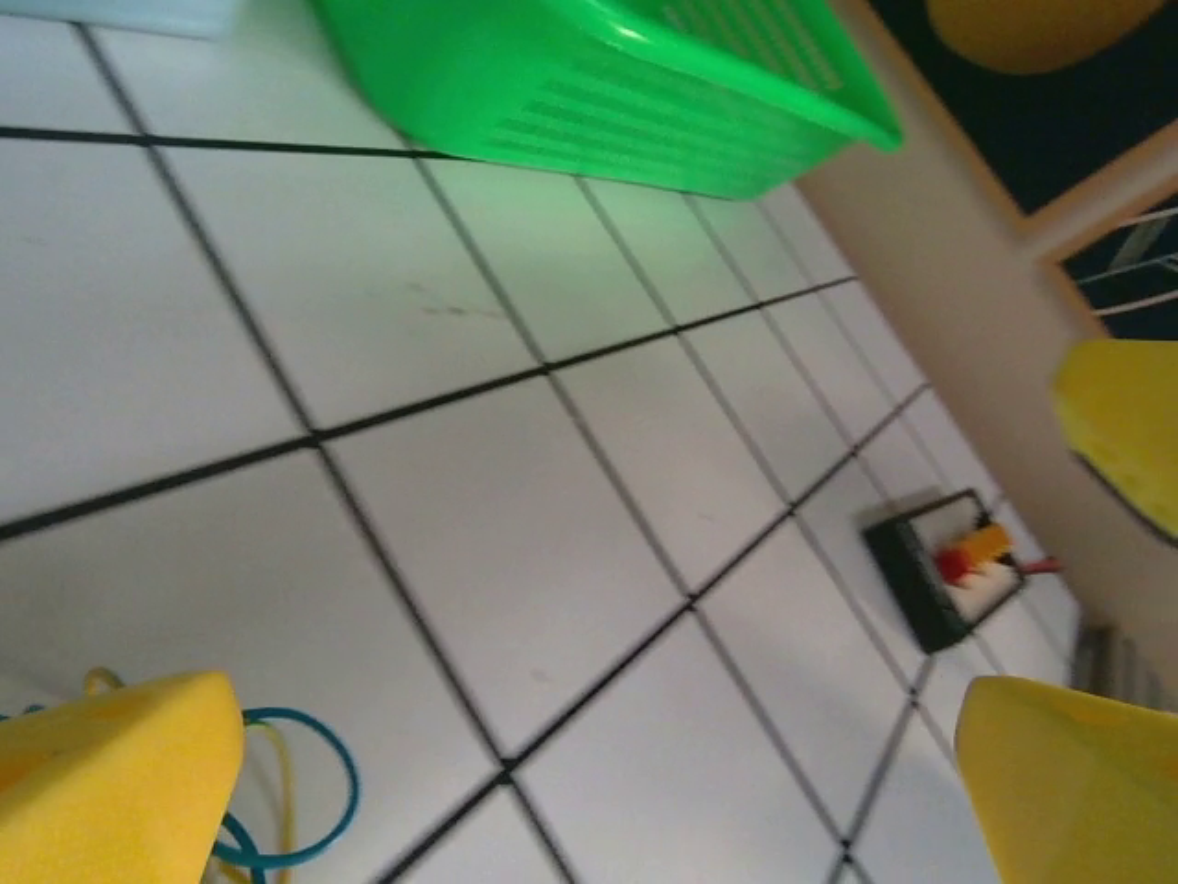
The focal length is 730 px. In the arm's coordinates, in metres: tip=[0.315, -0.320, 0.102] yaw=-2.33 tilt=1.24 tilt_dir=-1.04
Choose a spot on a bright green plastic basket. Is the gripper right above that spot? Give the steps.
Bright green plastic basket: pixel (578, 111)
Where the gripper would land: (311, 829)
Offset right in the picture ≈ 0.023 m
Offset up in the picture ≈ 0.246 m
Picture right, in the arm's axes = (cos(yaw), sin(yaw)) = (cos(-2.33), sin(-2.33)) = (-0.688, -0.725)
Picture up, in the arm's axes = (-sin(yaw), cos(yaw)) = (0.725, -0.688)
Move = offset right × picture right + offset up × picture up = 0.023 × (-0.688, -0.725) + 0.246 × (0.725, -0.688) = (0.163, -0.186) m
Target = tip + move = (0.315, -0.320) + (0.163, -0.186) = (0.478, -0.506) m
Length of the move = √(0.163² + (-0.186)²) = 0.247 m
Lined up (within 0.02 m)? 0.247 ≥ 0.02, so no
